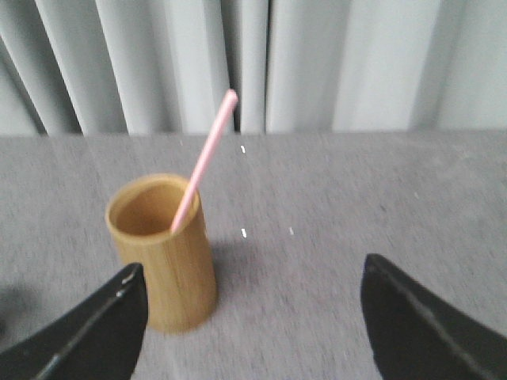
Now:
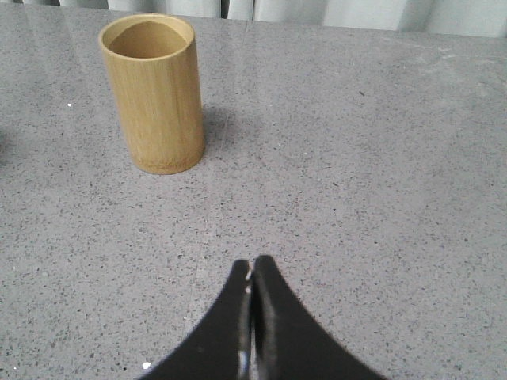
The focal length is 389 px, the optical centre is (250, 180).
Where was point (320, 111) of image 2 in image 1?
[343, 234]
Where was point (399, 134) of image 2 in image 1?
[430, 256]
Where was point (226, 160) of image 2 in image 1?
[252, 304]
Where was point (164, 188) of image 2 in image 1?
[190, 348]
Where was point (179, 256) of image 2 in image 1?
out of view
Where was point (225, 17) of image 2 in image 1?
[238, 129]
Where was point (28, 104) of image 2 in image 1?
[53, 252]
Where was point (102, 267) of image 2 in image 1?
out of view
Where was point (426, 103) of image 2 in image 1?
[452, 215]
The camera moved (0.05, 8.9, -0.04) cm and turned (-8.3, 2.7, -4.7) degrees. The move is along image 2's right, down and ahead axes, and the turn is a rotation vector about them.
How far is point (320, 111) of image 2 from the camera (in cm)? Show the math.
Match in image 1: (343, 234)
Lens distortion: small
With the camera's turn undone = (343, 234) rotated by (8.3, -2.7, 4.7) degrees = (321, 184)
Parallax in y = 184 - 111 = 73 px
Pixels from centre = 184 - 180 = 4 px
Depth = (focal length * move down - pixels from centre * move ahead) / parallax = (389 * 8.9 - 4 * (-0.04)) / 73 = (3462.1 - (-0.16)) / 73 = 3462.26 / 73 = 47.4 cm
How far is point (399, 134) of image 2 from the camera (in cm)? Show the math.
Match in image 1: (430, 256)
Lens distortion: small
With the camera's turn undone = (430, 256) rotated by (8.3, -2.7, 4.7) degrees = (401, 211)
Parallax in y = 211 - 134 = 77 px
Pixels from centre = 211 - 180 = 31 px
Depth = (focal length * move down - pixels from centre * move ahead) / parallax = (389 * 8.9 - 31 * (-0.04)) / 77 = (3462.1 - (-1.24)) / 77 = 3463.34 / 77 = 45.0 cm
